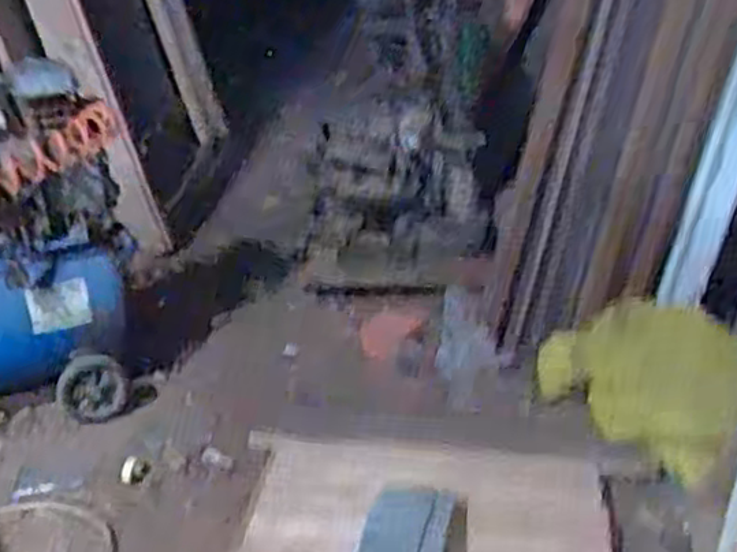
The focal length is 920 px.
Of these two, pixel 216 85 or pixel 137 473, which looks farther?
pixel 216 85

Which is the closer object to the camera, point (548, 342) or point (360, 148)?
point (548, 342)

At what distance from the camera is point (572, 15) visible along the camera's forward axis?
5.058 ft

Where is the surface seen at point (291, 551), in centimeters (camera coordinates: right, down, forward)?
(-9.7, 35.0, 117.3)

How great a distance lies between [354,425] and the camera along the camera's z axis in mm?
1434

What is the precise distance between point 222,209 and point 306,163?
256mm

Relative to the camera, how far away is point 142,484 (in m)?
1.381

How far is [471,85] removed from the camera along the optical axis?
186.6cm

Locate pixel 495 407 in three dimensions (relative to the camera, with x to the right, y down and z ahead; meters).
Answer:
(0.204, 0.211, 1.479)

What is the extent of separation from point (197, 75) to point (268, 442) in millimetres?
1140

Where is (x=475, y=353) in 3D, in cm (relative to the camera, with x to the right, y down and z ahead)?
(17.7, 12.8, 153.1)

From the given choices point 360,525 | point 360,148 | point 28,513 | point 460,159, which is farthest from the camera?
point 360,148

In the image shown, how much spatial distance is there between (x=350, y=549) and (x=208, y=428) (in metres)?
0.360

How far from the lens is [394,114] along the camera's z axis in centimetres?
201.6

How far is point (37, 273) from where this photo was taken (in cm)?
144.8

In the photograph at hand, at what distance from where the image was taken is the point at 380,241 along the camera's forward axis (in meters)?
1.896

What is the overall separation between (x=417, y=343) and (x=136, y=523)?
22.04 inches

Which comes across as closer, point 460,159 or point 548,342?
point 548,342

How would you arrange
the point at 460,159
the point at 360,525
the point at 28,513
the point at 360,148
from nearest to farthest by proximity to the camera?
the point at 360,525 → the point at 28,513 → the point at 460,159 → the point at 360,148

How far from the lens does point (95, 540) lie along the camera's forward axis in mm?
1330

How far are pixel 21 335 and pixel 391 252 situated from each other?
28.75 inches

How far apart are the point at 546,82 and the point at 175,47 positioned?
0.886 m

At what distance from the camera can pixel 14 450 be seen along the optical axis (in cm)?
140.9
